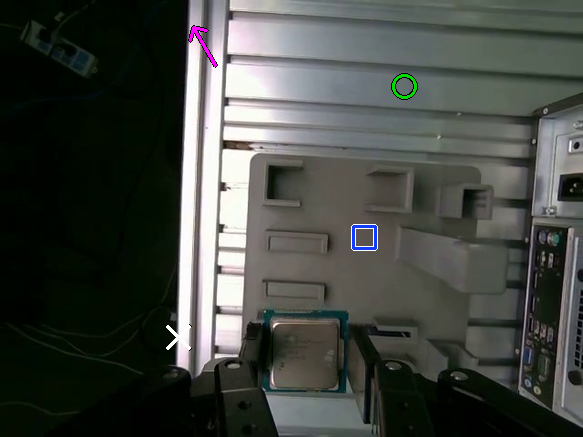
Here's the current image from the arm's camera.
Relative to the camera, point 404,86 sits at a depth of 33.8 cm.
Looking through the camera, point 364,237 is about 34.0 cm away.
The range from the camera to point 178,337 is 35.1 cm.
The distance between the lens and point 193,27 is 33.2 cm.
